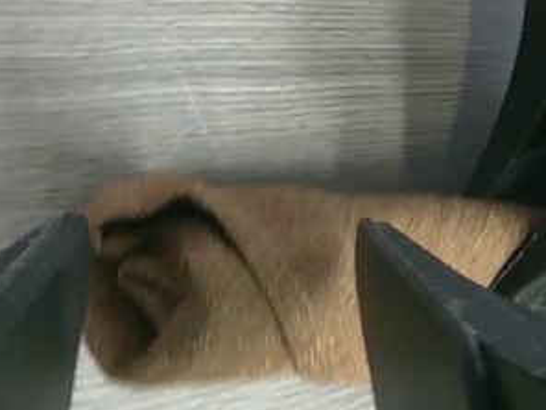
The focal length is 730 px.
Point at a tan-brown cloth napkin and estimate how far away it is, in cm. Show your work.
Location: (222, 283)
Edges: (313, 189), (313, 379)
Span in the image = 379 - 189 = 190 px
Real span ~ 5.0 cm
Distance from the camera = focal length * real span / span in the image = 730 * 5.0 / 190 = 19.2 cm
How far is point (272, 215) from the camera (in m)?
0.19
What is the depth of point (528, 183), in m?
0.22
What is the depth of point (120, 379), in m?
0.17
